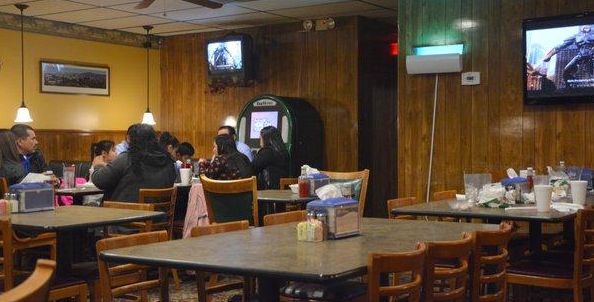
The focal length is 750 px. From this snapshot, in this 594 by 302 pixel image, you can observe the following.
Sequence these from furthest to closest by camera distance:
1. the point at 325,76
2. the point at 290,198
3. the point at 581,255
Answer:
1. the point at 325,76
2. the point at 290,198
3. the point at 581,255

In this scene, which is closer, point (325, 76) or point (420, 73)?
point (420, 73)

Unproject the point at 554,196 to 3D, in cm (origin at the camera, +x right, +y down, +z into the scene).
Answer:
(178, 31, 521)

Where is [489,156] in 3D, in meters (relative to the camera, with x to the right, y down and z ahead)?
(1.94, 0.06, 7.61)

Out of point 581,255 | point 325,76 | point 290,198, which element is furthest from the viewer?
point 325,76

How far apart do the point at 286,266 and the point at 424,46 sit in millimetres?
5739

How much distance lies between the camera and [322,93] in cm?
1004

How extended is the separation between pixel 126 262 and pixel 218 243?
45 cm

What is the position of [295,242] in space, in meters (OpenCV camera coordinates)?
(-0.01, 0.39, 3.20)

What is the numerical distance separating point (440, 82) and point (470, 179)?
3031 mm

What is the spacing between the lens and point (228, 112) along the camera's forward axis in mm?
11022

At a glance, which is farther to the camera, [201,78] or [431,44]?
[201,78]

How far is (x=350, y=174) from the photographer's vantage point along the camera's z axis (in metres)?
6.43

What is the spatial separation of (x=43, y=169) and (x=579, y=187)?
223 inches

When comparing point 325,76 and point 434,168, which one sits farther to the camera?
point 325,76

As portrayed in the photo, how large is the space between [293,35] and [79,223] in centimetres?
667

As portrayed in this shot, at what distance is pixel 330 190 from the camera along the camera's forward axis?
3.41 meters

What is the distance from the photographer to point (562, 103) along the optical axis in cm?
716

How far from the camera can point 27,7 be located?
8989 millimetres

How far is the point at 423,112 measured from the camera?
799 cm

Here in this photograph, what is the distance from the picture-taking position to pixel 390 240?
128 inches

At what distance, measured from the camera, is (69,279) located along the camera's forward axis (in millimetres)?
4060

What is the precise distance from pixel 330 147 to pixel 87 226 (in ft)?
20.4
